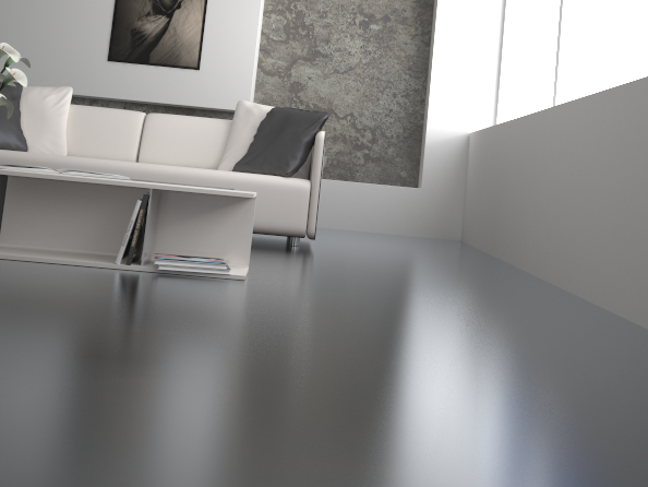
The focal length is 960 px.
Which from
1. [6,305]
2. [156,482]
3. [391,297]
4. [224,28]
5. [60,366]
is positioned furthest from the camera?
[224,28]

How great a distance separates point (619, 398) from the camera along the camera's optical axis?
81.8 inches

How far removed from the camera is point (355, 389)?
1.93m

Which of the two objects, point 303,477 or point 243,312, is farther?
point 243,312

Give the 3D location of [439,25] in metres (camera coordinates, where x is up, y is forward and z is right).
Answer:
(1.77, 7.70, 0.94)

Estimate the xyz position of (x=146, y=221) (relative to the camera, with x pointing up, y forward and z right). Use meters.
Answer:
(0.09, 3.61, -0.65)

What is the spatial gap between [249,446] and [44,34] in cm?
689

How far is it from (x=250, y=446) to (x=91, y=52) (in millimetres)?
6749

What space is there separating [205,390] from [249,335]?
619 mm

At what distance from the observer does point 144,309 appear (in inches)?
106

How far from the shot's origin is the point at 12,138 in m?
5.64

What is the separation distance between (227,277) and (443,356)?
4.53 ft

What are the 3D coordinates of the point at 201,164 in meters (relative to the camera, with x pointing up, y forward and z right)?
(0.49, 5.94, -0.75)

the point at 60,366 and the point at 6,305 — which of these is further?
the point at 6,305

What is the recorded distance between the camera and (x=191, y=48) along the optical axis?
7725mm

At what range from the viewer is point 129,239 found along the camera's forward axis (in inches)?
142

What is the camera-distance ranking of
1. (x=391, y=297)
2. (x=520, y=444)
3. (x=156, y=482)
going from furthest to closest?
(x=391, y=297), (x=520, y=444), (x=156, y=482)

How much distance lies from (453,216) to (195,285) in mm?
4731

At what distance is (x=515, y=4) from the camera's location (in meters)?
7.63

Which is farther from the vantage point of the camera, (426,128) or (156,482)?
(426,128)

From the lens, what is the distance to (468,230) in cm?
744

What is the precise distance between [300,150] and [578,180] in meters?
1.80

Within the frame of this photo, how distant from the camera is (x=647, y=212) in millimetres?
3309
